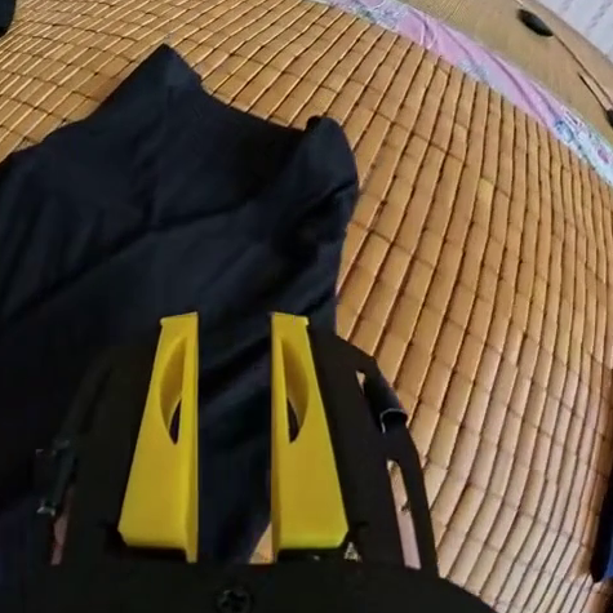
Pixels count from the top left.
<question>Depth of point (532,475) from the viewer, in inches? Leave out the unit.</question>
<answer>12.7</answer>
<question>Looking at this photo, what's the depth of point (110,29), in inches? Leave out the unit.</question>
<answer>15.8</answer>
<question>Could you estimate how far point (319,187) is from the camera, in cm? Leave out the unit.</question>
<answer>35.2</answer>
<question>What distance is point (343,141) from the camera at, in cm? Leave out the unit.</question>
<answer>38.2</answer>
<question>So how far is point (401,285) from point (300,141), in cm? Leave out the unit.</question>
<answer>18.4</answer>
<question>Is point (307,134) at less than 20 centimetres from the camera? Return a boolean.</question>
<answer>false</answer>
